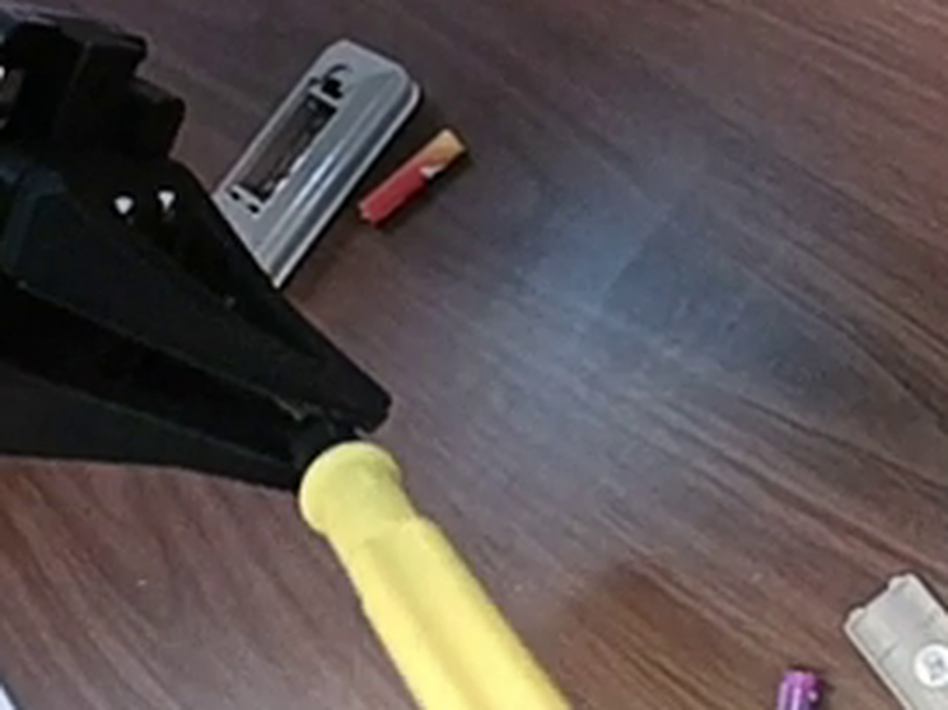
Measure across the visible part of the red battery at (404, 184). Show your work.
Actual span: about 4.6 cm
Opposite edges: (362, 219), (459, 139)
Span in the image = sqrt((459 - 362)^2 + (219 - 139)^2) = 126 px
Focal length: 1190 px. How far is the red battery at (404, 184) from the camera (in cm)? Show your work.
Depth = focal length * actual span / span in the image = 1190 * 4.6 / 126 = 43.4 cm
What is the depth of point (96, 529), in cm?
41.5
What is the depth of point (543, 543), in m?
0.351
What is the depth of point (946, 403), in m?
0.326
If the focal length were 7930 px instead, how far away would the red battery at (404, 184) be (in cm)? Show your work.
Depth = focal length * actual span / span in the image = 7930 * 4.6 / 126 = 289.5 cm
